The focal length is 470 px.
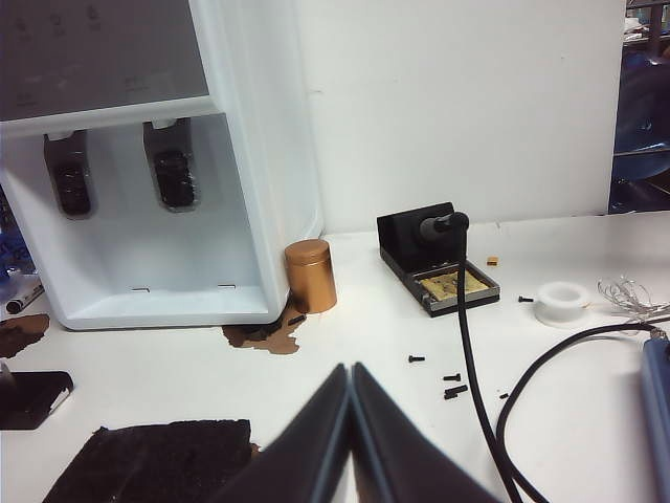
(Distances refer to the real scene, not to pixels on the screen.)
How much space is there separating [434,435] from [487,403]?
0.159ft

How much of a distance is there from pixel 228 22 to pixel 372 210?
34.2cm

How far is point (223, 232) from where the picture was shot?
1.569ft

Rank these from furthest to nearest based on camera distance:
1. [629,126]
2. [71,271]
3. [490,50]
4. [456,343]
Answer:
[629,126] → [490,50] → [71,271] → [456,343]

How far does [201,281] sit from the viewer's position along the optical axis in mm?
518

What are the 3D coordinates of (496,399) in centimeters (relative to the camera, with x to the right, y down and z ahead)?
(11.2, 10.8, 34.5)

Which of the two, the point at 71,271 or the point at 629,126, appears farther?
the point at 629,126

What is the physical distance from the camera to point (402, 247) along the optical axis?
505 mm

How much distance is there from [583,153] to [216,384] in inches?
20.03

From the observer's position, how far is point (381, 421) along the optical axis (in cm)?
7.5

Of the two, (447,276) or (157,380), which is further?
(447,276)

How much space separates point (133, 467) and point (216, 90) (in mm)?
269

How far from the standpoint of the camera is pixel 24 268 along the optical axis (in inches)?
27.47

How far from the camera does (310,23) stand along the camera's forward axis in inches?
22.65

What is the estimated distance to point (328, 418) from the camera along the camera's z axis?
75 mm

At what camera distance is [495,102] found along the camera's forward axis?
1.922 ft

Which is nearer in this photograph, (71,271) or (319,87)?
(71,271)

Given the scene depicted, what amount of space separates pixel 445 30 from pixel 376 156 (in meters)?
0.169

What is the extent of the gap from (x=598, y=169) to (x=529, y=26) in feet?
0.644

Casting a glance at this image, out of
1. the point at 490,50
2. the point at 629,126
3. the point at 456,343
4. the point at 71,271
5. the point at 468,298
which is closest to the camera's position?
the point at 456,343

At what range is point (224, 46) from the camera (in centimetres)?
37.0

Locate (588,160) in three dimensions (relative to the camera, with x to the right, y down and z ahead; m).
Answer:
(0.311, -0.112, 0.600)

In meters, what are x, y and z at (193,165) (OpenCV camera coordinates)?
(-0.131, -0.076, 0.423)
